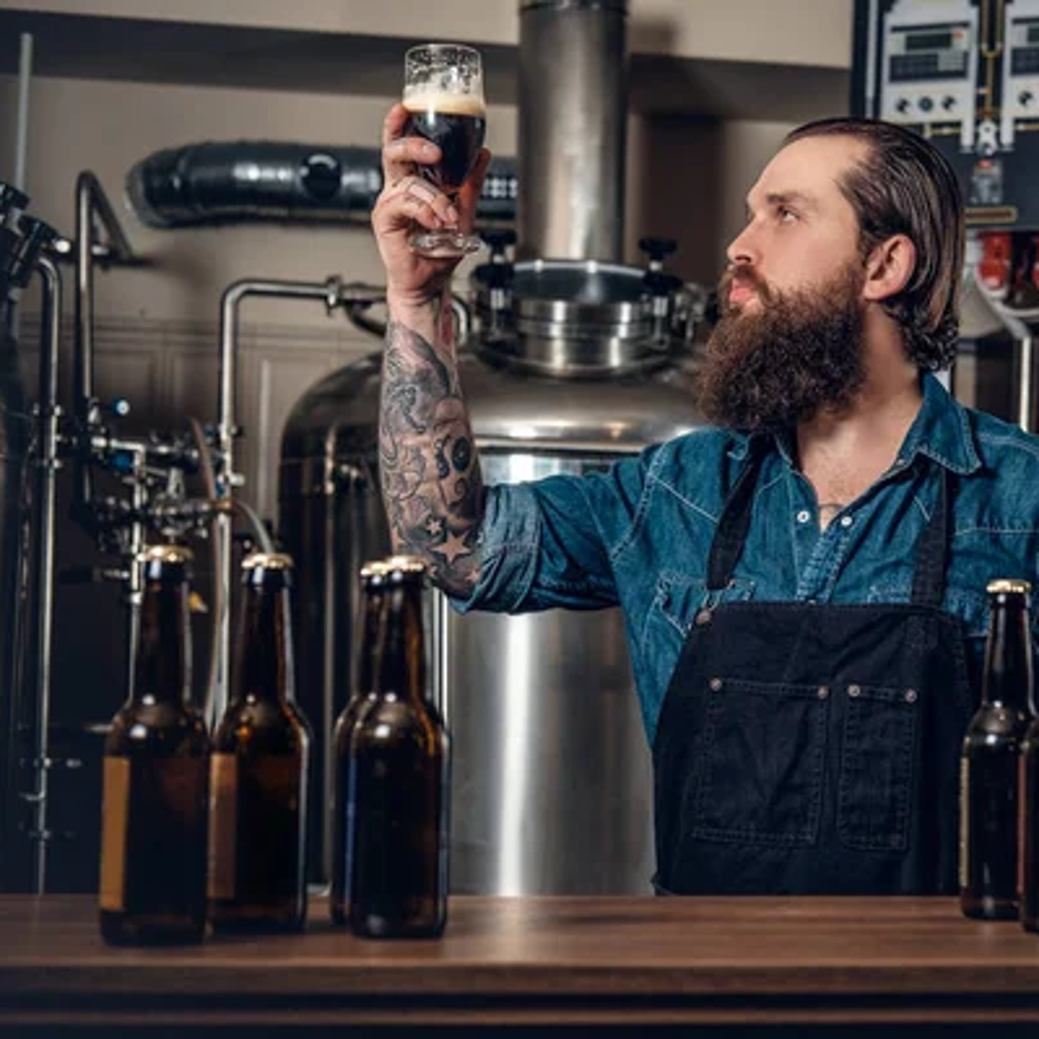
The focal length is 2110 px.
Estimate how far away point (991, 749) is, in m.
1.652
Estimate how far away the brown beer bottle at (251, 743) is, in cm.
153.7
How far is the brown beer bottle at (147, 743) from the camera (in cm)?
146.7
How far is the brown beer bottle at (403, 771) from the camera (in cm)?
150.8
